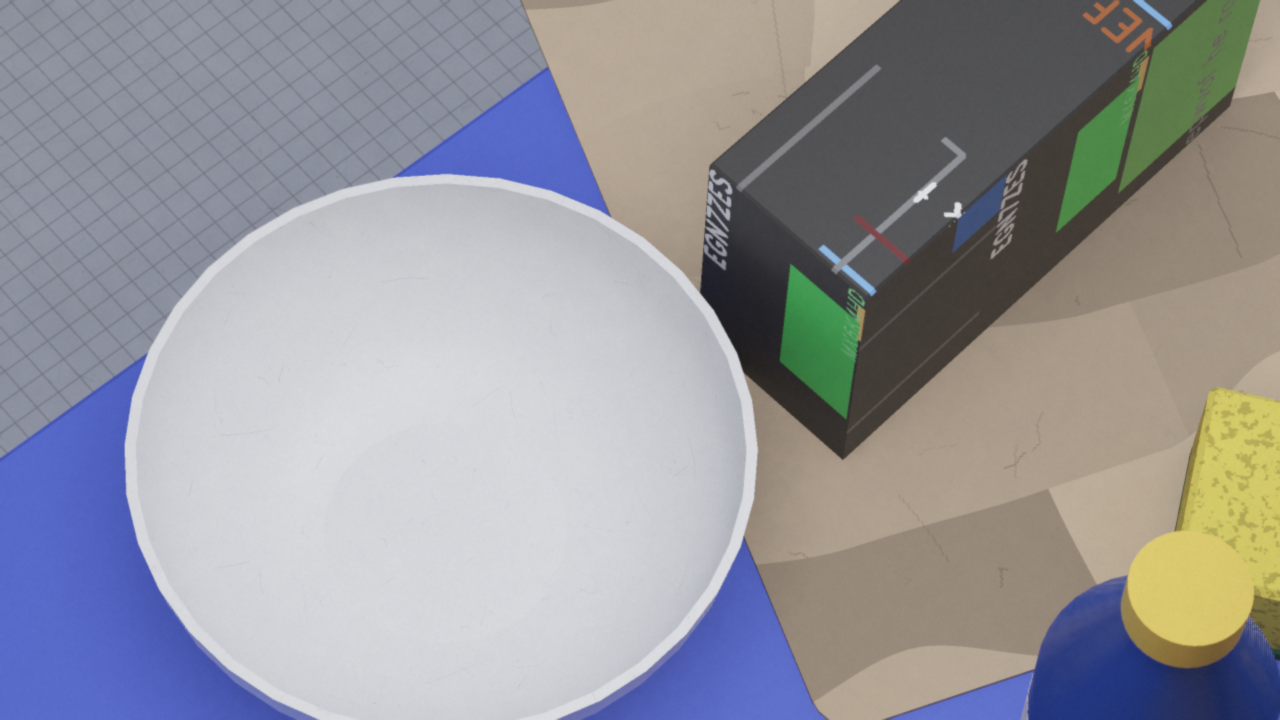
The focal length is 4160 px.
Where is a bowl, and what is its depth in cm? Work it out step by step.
Location: (441, 456)
Edge pixels: (125, 447), (756, 447)
Apparent size = 756 − 125 = 631 px
Physical size ≈ 17.4 cm
Depth = focal length × physical size ÷ apparent size = 4160 × 17.4 ÷ 631 = 114.7 cm
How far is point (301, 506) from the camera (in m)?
1.198
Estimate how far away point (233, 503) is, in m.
1.188
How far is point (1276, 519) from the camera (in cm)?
116.1
